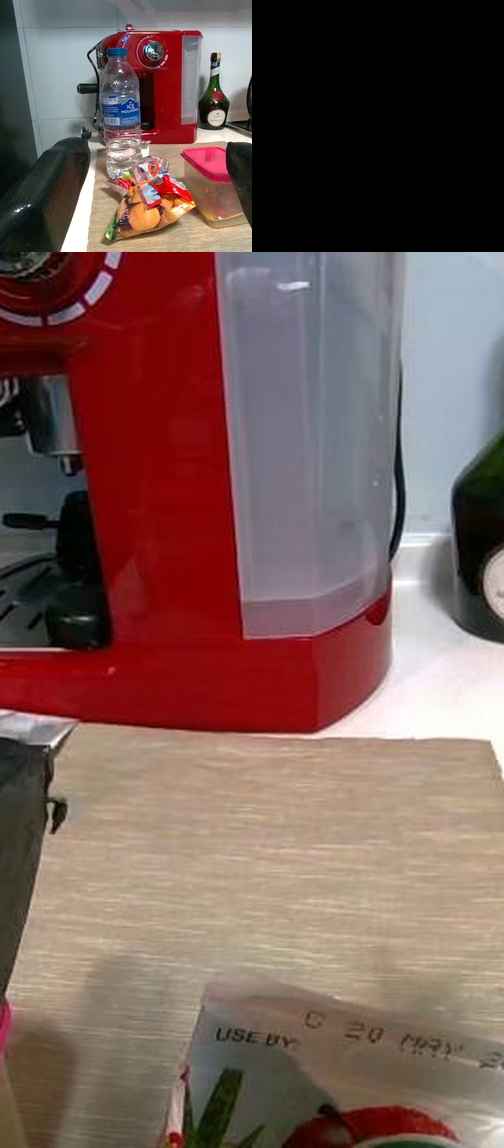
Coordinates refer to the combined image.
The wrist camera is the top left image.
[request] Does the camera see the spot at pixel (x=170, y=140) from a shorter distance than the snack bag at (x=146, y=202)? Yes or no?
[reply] no
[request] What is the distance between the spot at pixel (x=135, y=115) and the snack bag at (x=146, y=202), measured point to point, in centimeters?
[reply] approx. 13.9 centimeters
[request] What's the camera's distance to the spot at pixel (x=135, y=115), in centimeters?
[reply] approx. 32.8 centimeters
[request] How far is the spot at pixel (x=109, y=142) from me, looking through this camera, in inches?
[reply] approx. 13.5 inches
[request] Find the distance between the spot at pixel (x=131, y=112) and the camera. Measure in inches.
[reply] approx. 12.7 inches
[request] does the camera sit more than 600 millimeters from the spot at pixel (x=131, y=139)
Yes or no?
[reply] no
